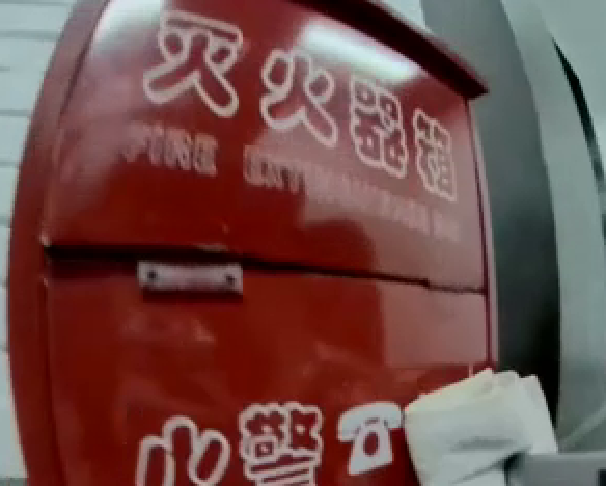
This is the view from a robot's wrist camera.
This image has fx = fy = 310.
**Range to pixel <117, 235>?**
12.2 cm

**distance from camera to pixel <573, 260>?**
39.6 cm

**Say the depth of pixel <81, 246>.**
11.6 cm

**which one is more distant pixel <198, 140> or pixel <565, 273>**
pixel <565, 273>

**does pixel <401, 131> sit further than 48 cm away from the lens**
nope

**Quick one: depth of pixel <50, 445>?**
8.8 cm

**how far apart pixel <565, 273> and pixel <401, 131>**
34.9 cm

